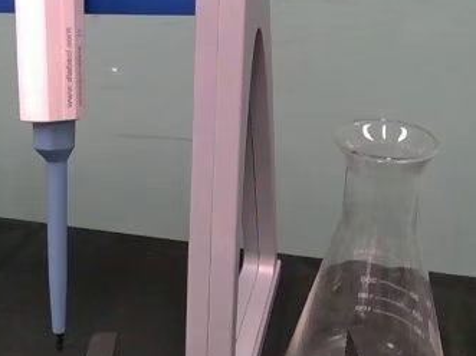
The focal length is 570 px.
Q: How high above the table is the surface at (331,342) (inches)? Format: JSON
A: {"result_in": 2.3}
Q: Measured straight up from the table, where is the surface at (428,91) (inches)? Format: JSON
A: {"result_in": 2.0}
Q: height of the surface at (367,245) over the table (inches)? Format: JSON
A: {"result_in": 4.1}
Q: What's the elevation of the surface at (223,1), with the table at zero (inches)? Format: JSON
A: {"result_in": 8.2}
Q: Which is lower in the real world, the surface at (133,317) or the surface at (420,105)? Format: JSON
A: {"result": "surface at (133,317)"}
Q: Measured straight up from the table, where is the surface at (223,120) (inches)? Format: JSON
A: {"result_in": 6.4}
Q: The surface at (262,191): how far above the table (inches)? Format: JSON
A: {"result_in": 2.9}
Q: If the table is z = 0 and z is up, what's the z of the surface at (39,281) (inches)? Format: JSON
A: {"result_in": 0.0}
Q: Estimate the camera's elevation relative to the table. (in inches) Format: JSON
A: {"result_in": 9.7}
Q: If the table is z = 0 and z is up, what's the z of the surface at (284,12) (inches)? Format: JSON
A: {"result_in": 5.2}
